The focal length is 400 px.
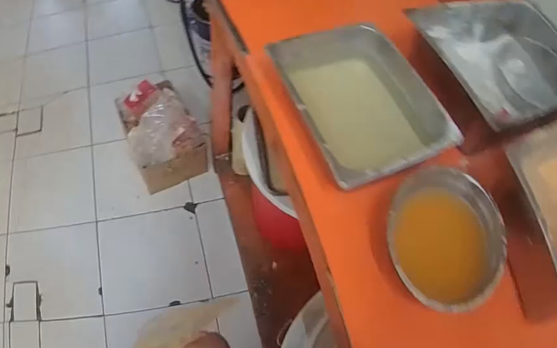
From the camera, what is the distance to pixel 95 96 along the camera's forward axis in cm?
178.2

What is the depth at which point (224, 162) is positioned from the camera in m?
1.590

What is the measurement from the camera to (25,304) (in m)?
1.193

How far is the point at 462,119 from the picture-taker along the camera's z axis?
73.4 centimetres

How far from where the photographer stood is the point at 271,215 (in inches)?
55.44

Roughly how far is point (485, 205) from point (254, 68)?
0.545 meters

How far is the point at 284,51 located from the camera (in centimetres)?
72.9

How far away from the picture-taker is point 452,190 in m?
0.598

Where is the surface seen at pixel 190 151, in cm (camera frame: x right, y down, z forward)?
(-33.6, -8.4, 149.0)

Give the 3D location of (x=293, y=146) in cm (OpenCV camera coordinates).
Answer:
(2.8, -4.9, 73.0)

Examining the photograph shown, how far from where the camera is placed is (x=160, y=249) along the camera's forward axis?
1.432 m

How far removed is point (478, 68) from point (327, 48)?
1.343 feet

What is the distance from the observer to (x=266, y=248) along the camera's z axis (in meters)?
1.373

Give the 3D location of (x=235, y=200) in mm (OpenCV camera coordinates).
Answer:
(-162, 100, 1513)
